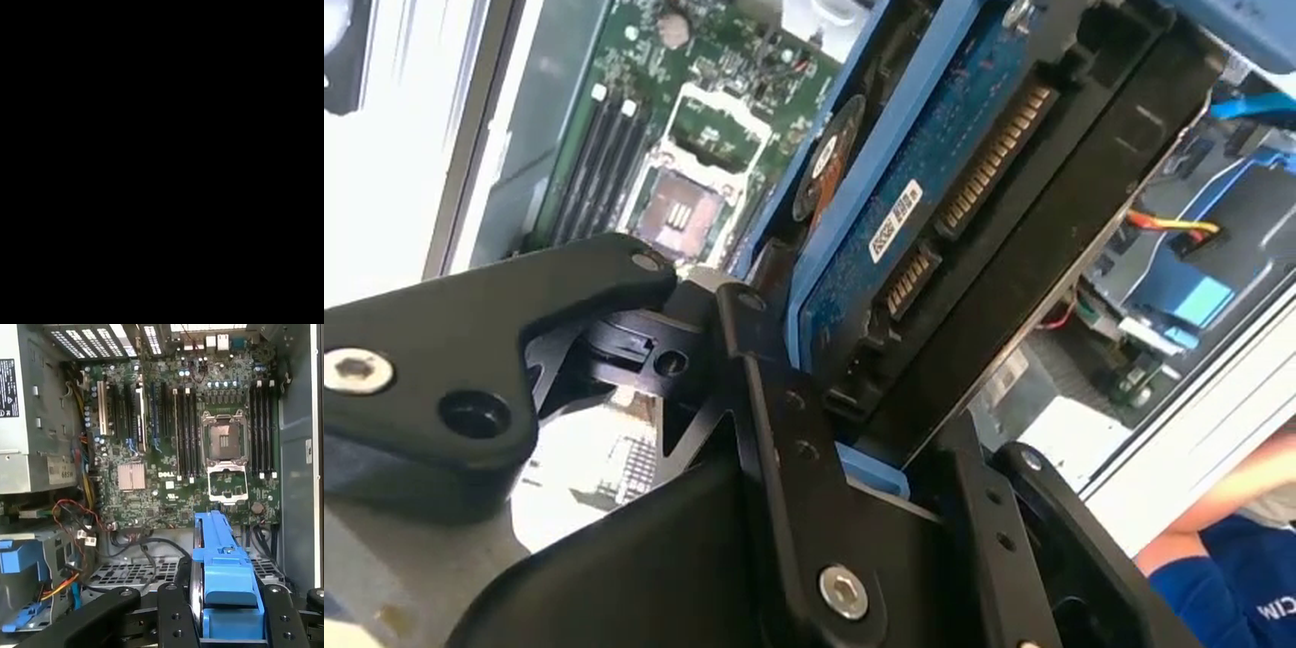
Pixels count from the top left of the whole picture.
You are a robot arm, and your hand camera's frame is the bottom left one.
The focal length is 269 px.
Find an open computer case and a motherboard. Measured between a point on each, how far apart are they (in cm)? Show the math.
Open computer case: at (301, 459), depth ≈ 36.2 cm
Motherboard: at (180, 445), depth ≈ 44.6 cm
Gap in the image plane ≈ 17.1 cm
Depth gap = 44.6 - 36.2 = 8.4 cm
Total distance = √(gap in the image plane² + depth gap²) = √(17.1² + 8.4²) = 19.1 cm
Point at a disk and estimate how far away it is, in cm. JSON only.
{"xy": [221, 583], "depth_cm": 9.9}
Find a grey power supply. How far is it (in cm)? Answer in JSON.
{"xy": [7, 405], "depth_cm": 29.9}
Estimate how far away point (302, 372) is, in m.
0.34
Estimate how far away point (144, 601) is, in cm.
10.9
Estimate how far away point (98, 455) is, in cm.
45.0
